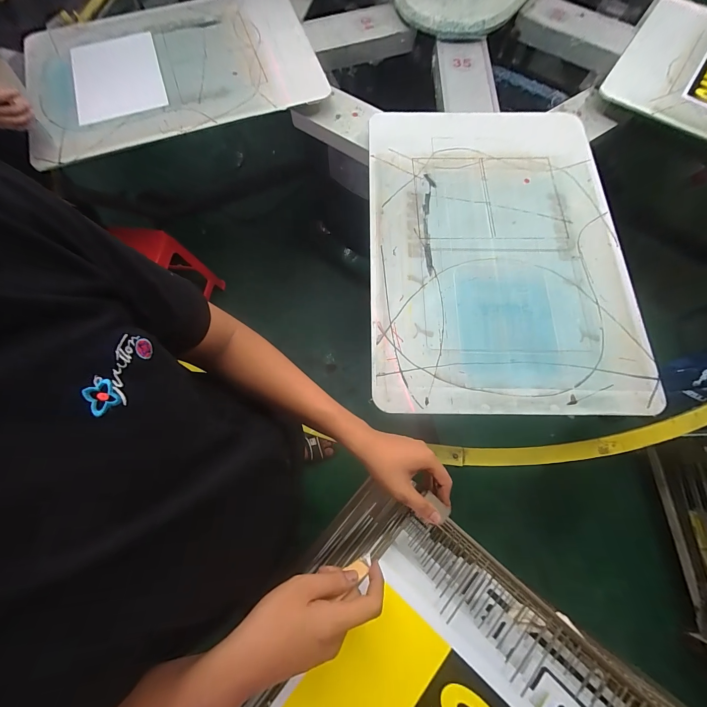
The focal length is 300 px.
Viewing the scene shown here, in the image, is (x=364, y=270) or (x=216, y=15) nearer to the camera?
(x=216, y=15)

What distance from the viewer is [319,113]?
93.6 cm

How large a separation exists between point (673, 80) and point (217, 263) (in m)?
2.00

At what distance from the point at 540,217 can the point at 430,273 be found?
0.34 meters

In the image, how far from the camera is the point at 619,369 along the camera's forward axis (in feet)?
2.10

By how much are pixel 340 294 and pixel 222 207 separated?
80.5 centimetres

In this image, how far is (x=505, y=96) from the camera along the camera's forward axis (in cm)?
120.8

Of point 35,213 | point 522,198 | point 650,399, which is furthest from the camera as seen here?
point 522,198

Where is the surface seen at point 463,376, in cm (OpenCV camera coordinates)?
(23.3, 4.8, 64.0)

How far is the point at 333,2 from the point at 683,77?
1.24 m

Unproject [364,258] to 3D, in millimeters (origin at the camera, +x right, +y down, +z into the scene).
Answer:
(62, -550, 1765)

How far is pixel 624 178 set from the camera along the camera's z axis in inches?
61.96

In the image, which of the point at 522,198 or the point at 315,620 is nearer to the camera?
the point at 315,620

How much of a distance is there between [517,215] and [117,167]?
1.73 meters

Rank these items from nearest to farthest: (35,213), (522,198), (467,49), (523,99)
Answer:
(35,213)
(522,198)
(467,49)
(523,99)

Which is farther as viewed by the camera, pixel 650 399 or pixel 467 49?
pixel 467 49

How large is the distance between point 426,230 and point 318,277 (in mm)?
1198

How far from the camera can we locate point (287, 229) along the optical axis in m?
1.74

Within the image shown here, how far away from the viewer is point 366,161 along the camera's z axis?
950 mm

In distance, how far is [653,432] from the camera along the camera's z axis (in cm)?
73.0

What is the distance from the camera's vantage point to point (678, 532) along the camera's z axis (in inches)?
46.43

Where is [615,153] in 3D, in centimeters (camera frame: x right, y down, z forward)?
(128.6, -98.2, 149.1)

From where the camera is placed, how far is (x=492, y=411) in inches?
24.33
